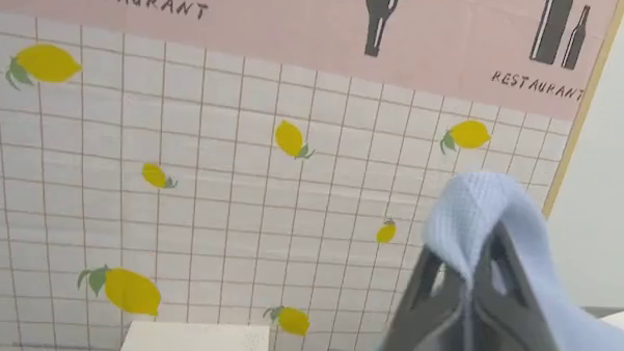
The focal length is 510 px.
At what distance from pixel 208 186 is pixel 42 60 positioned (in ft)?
0.80

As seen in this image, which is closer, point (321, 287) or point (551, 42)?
point (551, 42)

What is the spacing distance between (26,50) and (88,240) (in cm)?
26.6

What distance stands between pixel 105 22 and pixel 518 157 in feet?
1.96

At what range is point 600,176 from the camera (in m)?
1.01

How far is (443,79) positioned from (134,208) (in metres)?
0.47

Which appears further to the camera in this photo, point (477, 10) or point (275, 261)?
point (275, 261)

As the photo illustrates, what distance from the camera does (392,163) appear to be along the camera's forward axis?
787 mm

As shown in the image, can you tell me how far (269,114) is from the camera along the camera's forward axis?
0.75 m

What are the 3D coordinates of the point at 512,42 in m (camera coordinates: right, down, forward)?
(0.287, -0.198, 0.713)

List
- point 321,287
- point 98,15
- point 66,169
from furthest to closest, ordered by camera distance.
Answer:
point 321,287, point 66,169, point 98,15

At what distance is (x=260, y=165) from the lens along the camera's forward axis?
78.2 centimetres

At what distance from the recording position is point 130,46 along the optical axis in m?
0.71

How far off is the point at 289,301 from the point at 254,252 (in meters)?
0.11

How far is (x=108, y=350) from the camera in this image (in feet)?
2.96

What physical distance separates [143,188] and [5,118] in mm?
176

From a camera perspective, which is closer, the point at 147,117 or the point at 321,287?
the point at 147,117

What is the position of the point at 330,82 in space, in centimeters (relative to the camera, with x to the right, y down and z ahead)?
(2.7, -12.9, 73.3)

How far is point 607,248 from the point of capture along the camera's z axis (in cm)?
109.3

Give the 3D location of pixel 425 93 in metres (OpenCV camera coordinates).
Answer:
(0.163, -0.121, 0.743)

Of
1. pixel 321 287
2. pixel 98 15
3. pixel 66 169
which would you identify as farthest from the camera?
pixel 321 287

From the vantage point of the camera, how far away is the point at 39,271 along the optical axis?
83.8 cm

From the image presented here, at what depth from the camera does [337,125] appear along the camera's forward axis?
2.491 ft
